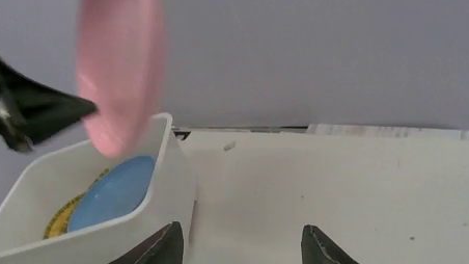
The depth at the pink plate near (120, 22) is 0.419 m.
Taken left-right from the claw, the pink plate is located 0.139 m to the left.
